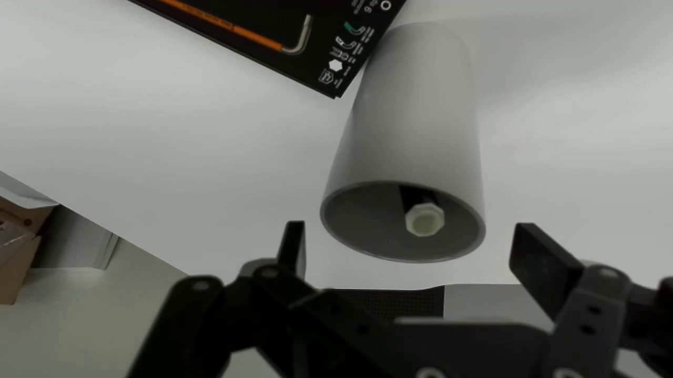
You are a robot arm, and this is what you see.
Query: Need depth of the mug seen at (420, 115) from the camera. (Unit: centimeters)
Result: around 18.7 cm
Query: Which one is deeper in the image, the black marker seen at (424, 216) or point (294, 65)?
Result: point (294, 65)
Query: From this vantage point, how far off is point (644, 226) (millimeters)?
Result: around 368 mm
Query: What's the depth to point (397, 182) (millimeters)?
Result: around 167 mm
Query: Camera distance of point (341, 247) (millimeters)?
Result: around 538 mm
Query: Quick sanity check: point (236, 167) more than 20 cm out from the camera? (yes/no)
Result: yes
